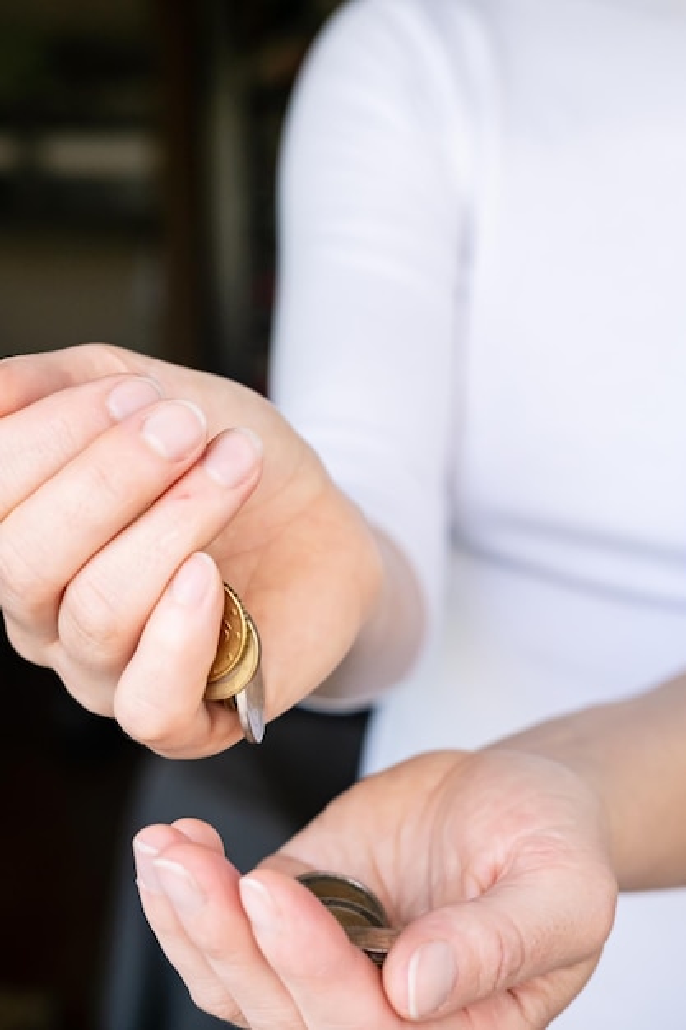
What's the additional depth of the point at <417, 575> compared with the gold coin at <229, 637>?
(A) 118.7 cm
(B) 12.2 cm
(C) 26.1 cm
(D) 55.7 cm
B
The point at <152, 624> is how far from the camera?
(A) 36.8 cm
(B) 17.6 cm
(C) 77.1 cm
A
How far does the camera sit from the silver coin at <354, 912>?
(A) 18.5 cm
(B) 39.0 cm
B
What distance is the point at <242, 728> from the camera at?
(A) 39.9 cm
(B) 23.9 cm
A
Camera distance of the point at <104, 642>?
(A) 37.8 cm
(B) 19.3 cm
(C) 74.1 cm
A
